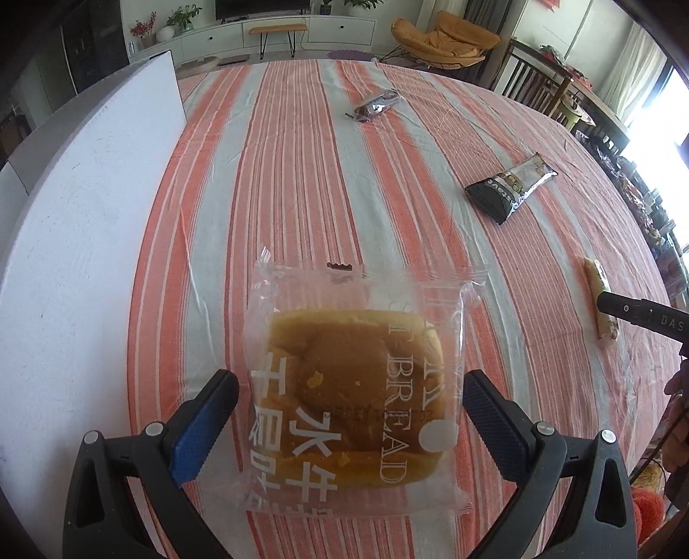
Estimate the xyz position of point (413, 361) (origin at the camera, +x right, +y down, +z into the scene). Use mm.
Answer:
(22, 22, 86)

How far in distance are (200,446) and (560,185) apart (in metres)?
0.45

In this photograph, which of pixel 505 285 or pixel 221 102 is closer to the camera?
pixel 505 285

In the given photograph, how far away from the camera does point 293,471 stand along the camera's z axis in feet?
0.24

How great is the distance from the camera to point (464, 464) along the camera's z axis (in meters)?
0.12

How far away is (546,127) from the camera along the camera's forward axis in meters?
0.38

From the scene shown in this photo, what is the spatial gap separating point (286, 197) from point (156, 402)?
0.16 metres

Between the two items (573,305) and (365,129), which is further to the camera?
(365,129)

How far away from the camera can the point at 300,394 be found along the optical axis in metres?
0.08

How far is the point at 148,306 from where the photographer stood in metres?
0.13

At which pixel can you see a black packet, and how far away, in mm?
(510, 187), 205 mm

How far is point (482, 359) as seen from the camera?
0.483 ft

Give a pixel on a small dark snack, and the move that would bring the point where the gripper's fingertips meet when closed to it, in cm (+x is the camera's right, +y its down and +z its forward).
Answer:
(374, 105), offset (2.8, -23.8, 9.8)

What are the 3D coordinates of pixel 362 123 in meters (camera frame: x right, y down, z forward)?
(0.015, -0.179, 0.233)

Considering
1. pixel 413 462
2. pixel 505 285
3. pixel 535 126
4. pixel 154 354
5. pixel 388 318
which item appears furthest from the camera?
pixel 535 126

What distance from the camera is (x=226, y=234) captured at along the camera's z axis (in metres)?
0.16

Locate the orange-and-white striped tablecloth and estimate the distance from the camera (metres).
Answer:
(301,181), 0.186 metres

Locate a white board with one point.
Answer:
(86, 193)

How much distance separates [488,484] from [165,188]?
1.054ft

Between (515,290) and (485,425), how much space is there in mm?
127

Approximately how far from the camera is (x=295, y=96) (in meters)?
0.25
